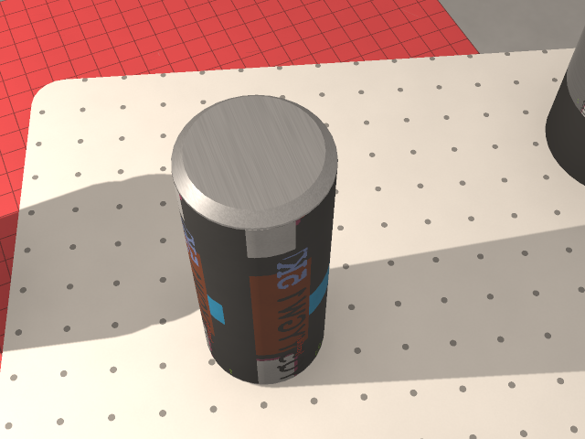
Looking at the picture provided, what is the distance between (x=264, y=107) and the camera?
0.264 metres

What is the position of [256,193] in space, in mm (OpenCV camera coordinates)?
(-11, -8, 245)

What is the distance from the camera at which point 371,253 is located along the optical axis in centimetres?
38.9

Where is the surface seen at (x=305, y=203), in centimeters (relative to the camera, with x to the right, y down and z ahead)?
(0.4, -0.5, 24.6)

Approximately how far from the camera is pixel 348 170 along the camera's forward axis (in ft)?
1.365

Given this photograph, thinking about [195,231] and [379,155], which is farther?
[379,155]

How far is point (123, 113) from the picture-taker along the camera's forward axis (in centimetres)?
43.6

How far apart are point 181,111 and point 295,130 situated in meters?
0.191

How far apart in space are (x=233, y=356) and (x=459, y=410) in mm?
100

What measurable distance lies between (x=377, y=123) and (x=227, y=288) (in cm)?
18.3

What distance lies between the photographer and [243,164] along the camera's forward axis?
25.1cm

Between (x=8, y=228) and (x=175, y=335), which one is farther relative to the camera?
(x=8, y=228)

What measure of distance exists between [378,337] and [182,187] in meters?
0.151

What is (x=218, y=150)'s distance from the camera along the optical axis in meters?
0.254

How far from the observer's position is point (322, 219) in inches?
10.21

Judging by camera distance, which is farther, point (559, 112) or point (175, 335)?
point (559, 112)

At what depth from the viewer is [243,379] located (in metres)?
0.347
